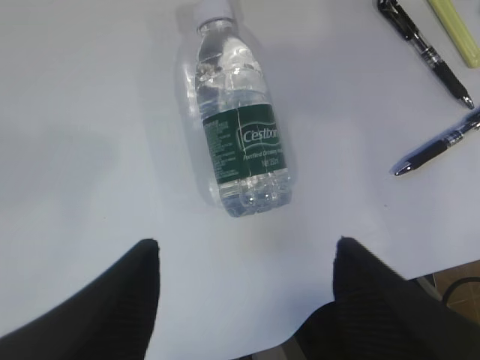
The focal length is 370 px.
Prompt: To slide the pen at <439, 65> to the nearest side edge of the photo, which way should it move, left or right?
Response: right

Prompt: Which half of a mirrored copy of this photo contains the pen at <439, 65>, right or left?
Response: left

